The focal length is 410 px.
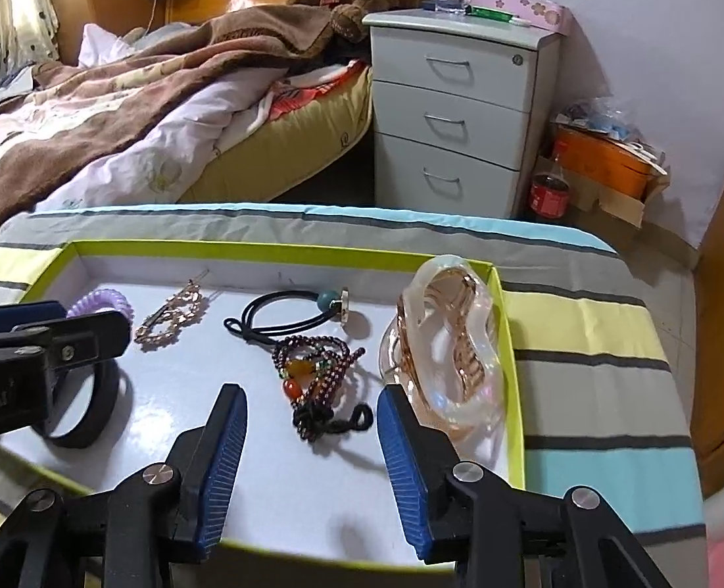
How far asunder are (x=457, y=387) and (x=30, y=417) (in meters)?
0.15

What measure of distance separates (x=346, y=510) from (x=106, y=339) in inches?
4.64

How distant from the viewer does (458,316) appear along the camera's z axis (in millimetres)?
183

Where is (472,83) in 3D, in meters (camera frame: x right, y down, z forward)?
(0.248, -0.445, 0.761)

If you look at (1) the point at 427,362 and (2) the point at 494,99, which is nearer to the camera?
(1) the point at 427,362

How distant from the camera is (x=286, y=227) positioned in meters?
0.28

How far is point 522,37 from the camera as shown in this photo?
650 millimetres

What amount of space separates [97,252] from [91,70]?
1370 millimetres

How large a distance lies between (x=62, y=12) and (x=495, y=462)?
2734mm

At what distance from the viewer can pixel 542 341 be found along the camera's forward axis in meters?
0.21

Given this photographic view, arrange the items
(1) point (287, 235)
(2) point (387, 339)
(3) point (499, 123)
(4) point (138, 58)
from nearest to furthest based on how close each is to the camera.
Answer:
(2) point (387, 339), (1) point (287, 235), (3) point (499, 123), (4) point (138, 58)

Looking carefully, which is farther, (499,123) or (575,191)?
(575,191)

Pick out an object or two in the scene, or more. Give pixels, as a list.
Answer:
- beaded bracelet (319,380)

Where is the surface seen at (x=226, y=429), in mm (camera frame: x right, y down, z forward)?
(-33, 34, 93)

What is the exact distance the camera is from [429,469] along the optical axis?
8.0 cm

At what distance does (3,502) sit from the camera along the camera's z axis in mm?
126

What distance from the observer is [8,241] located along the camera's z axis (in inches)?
11.54

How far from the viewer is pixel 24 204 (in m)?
0.43
